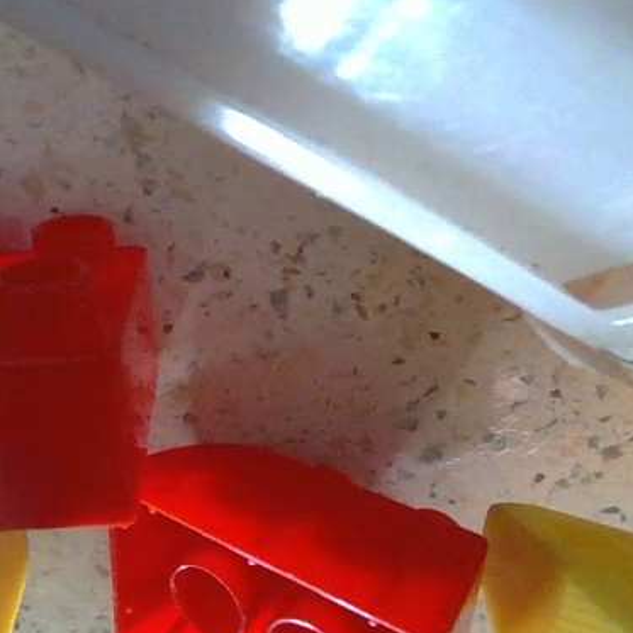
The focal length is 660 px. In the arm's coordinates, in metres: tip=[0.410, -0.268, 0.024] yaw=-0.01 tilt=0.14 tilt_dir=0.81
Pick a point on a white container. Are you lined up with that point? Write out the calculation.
White container: at (464, 107)
Where the gripper would land: (251, 535)
Offset right in the image ≈ 0.011 m
Offset up in the image ≈ 0.061 m
Image right, in the arm's axes = (cos(yaw), sin(yaw)) = (cos(-0.01), sin(-0.01)) = (1.000, -0.010)
Image up, in the arm's axes = (-sin(yaw), cos(yaw)) = (0.010, 1.000)
Move = offset right × image right + offset up × image up = 0.011 × (1.000, -0.010) + 0.061 × (0.010, 1.000) = (0.012, 0.061) m
Target = tip + move = (0.410, -0.268) + (0.012, 0.061) = (0.422, -0.207) m
Distance to move = √(0.012² + 0.061²) = 0.062 m
Lined up (within 0.02 m)? 0.062 ≥ 0.02, so no
